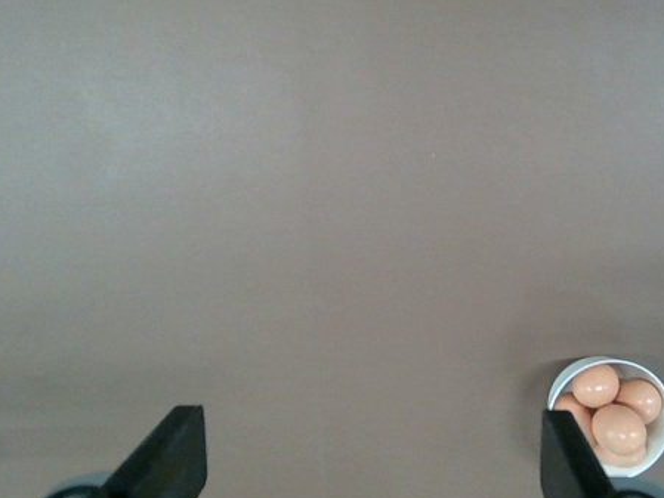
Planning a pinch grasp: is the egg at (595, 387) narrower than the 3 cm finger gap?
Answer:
nope
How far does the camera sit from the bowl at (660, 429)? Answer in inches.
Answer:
21.2
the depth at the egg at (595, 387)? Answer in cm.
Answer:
52.4
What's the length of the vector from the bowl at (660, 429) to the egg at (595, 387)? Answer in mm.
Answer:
81
